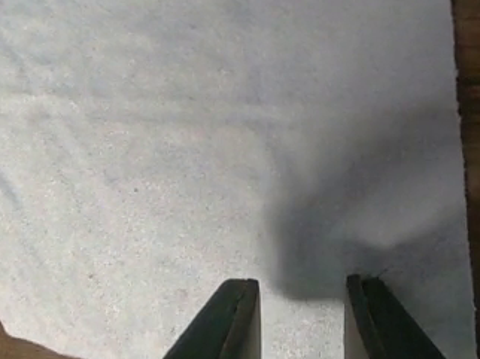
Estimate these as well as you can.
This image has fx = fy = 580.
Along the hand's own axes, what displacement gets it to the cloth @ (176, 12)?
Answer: left 20 mm, up 46 mm, forward 16 mm
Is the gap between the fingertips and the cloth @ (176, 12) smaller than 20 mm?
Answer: no
